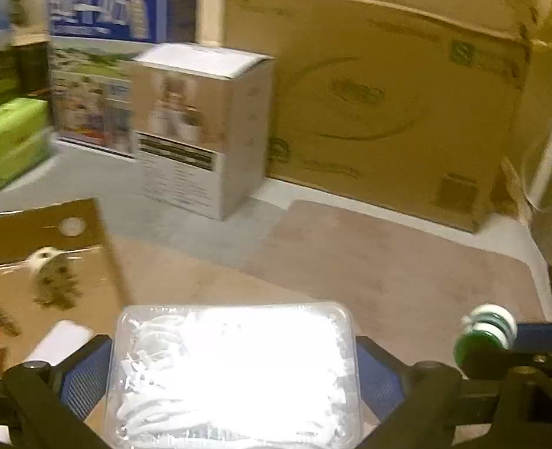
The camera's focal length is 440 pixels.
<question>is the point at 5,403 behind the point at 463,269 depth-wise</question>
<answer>Nope.</answer>
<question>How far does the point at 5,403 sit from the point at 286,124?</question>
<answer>21.5 inches.</answer>
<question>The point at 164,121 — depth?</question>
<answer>19.3 inches.</answer>
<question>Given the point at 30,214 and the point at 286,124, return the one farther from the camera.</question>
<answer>The point at 286,124.</answer>
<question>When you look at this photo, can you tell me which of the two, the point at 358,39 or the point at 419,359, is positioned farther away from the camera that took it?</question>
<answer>The point at 358,39.</answer>
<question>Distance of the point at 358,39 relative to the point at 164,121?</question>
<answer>10.0 inches.</answer>
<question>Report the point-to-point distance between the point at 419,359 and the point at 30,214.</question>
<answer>16.3 inches.</answer>
